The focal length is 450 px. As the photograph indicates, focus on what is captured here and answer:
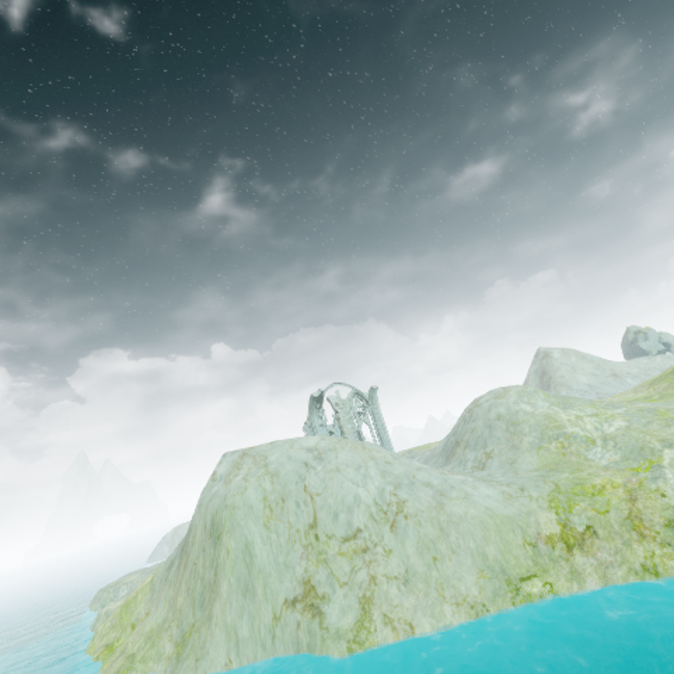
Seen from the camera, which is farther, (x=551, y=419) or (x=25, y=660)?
(x=25, y=660)

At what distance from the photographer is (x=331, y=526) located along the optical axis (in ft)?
69.9

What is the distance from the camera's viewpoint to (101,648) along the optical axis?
1041 inches

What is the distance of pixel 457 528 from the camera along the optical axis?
1972 cm

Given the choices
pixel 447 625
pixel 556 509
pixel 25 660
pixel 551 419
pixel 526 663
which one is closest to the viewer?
pixel 526 663

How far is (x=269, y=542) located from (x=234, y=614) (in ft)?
10.1

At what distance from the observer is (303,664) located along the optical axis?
59.3ft

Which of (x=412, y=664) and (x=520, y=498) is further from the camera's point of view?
(x=520, y=498)

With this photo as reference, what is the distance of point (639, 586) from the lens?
54.1 ft

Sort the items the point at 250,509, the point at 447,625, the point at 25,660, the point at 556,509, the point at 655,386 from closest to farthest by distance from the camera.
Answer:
the point at 447,625 → the point at 556,509 → the point at 250,509 → the point at 655,386 → the point at 25,660

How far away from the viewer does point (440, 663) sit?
15924mm

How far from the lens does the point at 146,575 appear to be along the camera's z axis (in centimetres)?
4415

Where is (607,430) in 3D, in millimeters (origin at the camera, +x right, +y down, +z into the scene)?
(13357, 4717, 23582)

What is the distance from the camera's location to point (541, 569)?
18.2 metres

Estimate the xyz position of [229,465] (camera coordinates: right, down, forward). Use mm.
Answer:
(-6253, 7408, 25529)

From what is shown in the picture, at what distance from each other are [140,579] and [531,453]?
39.0m

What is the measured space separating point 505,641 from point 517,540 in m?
4.01

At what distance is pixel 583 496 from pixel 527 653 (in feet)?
22.8

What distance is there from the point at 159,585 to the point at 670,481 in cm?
2730

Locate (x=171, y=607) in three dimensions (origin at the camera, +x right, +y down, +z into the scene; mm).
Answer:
(-8765, 14224, 23616)

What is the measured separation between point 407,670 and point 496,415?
15182mm

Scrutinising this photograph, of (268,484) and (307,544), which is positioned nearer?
(307,544)

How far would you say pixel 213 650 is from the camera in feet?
62.9
